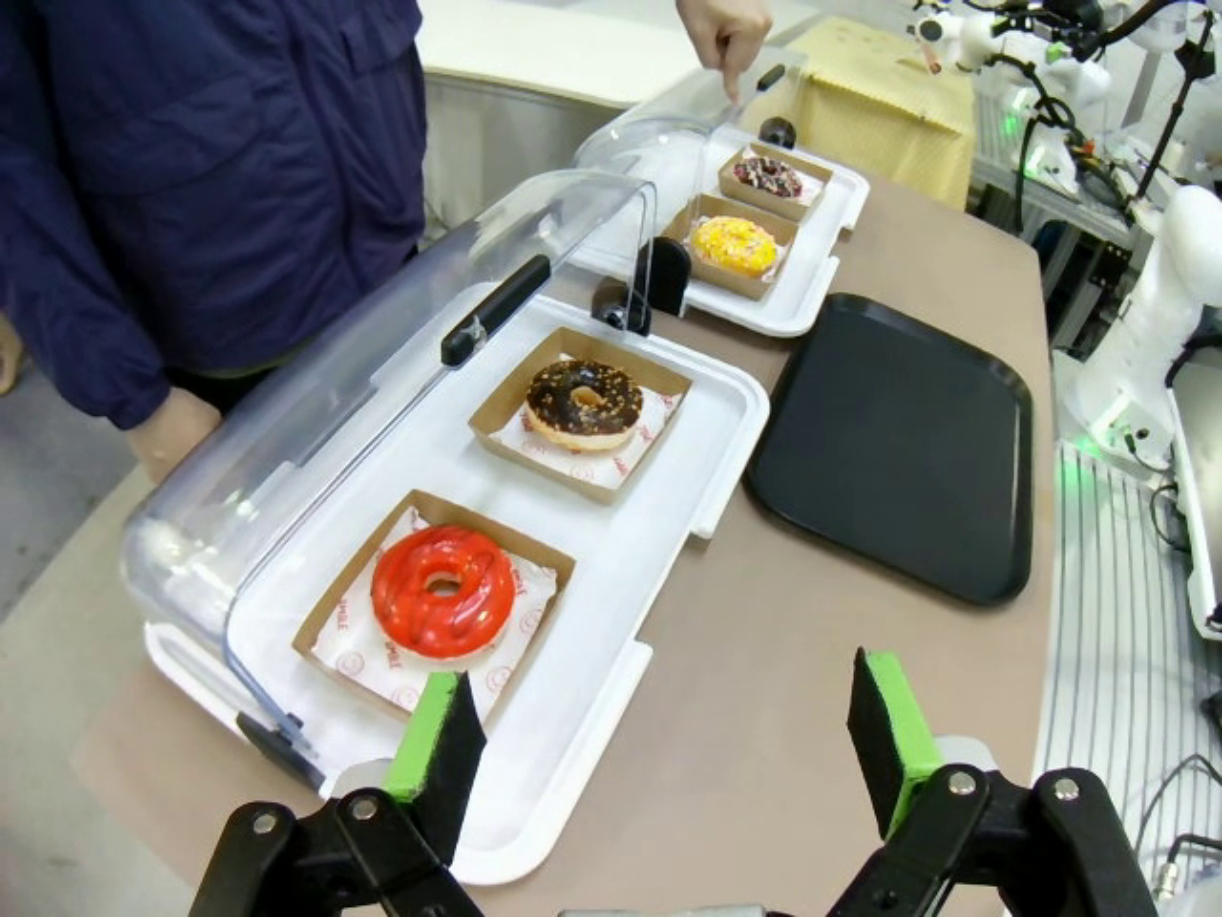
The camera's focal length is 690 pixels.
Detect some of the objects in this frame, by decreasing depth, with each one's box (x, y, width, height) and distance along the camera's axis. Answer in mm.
chocolate sprinkled donut: [733, 157, 69, 42], 852 mm
brown cardboard tray: [718, 143, 116, 81], 831 mm
brown cardboard tray: [663, 195, 135, 105], 791 mm
yellow donut: [693, 216, 84, 61], 724 mm
white tray with clear lid: [575, 113, 294, 225], 666 mm
chocolate sprinkled donut: [527, 359, 116, 92], 554 mm
brown cardboard tray: [470, 327, 221, 177], 551 mm
red frosted donut: [370, 525, 146, 136], 433 mm
white tray with clear lid: [124, 172, 644, 713], 267 mm

